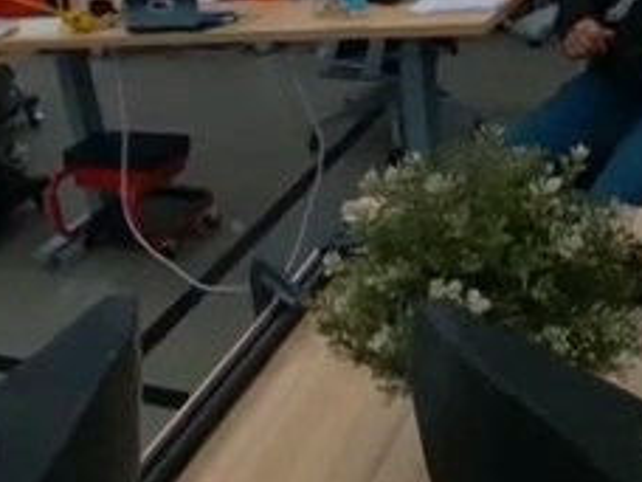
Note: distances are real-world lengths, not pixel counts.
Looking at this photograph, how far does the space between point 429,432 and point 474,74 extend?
13.666 feet

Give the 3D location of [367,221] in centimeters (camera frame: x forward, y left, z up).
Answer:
(58.0, -2.7, 1.3)

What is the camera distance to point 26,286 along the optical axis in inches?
119.90

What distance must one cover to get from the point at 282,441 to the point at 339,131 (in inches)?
130.36

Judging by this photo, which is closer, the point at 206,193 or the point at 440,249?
the point at 440,249

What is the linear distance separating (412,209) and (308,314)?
0.31 metres

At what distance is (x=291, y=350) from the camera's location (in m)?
0.80

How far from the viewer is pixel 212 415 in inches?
28.29

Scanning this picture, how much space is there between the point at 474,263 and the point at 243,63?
4694 mm

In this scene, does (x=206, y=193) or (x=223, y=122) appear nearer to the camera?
(x=206, y=193)

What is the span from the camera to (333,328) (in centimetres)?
58.1

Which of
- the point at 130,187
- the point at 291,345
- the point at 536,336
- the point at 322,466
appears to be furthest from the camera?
the point at 130,187

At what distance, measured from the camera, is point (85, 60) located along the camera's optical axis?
332.7 centimetres

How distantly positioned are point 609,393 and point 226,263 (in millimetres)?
2941

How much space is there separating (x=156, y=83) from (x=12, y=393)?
5.01 meters

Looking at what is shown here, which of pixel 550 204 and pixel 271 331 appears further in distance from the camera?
pixel 271 331

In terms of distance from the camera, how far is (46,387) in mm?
78

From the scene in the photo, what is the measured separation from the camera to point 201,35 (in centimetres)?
242.3

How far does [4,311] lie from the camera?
2.90 m

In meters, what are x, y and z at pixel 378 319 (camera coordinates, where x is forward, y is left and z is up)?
(0.549, -0.032, -0.046)

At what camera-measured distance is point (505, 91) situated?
390.0cm

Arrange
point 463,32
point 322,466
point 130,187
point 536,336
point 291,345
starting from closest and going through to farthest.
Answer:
point 536,336 → point 322,466 → point 291,345 → point 463,32 → point 130,187

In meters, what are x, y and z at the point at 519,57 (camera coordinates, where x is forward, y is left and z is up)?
(4.306, -0.895, 0.845)
